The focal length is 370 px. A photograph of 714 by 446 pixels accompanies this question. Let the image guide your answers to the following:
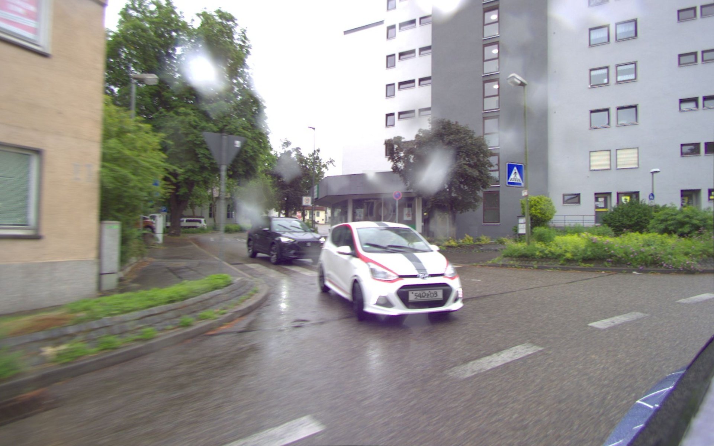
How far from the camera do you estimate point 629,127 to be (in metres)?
24.0

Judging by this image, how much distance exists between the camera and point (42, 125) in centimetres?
657

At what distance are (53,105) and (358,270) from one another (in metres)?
6.27

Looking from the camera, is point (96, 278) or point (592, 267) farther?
point (592, 267)

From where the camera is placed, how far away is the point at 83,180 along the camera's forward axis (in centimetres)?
714

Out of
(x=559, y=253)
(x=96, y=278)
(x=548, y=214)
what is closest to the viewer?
(x=96, y=278)

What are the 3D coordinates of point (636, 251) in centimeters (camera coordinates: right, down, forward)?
(832, 93, 1079)

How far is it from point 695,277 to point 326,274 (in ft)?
30.7

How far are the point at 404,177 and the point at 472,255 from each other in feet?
25.0

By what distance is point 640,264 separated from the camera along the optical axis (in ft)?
34.4

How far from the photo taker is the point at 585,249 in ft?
37.2

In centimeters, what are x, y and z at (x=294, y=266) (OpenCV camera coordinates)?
(-187, 149, 1195)

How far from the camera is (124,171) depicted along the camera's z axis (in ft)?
31.0

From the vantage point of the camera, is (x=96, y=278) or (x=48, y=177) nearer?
(x=48, y=177)

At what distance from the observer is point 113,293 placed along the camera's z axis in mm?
7858

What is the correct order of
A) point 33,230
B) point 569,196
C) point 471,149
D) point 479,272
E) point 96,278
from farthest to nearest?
point 569,196, point 471,149, point 479,272, point 96,278, point 33,230

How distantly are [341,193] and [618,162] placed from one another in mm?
18623

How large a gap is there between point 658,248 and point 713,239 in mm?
1705

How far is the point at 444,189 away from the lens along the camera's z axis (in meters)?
18.6

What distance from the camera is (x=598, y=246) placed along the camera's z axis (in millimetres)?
11193

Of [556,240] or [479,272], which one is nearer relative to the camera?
[479,272]

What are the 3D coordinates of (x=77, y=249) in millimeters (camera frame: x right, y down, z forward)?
(-5230, 565, 7027)

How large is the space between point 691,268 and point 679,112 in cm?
1844
